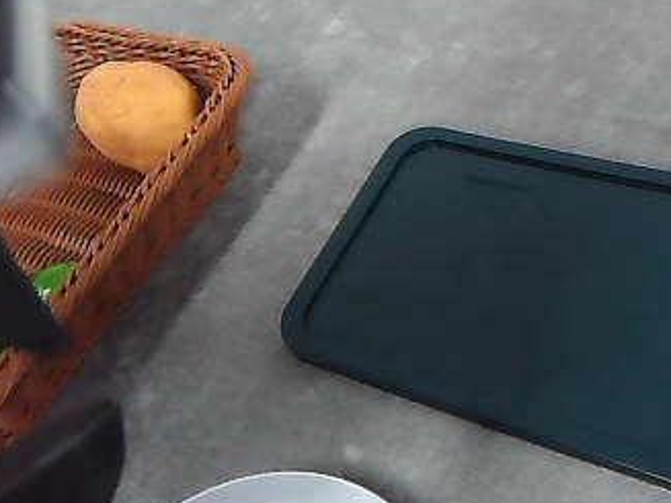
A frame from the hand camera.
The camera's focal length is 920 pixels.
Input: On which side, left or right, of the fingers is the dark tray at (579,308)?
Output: Right
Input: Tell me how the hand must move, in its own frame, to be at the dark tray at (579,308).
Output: 5.8 cm to the right; 14.2 cm down; 30.3 cm forward
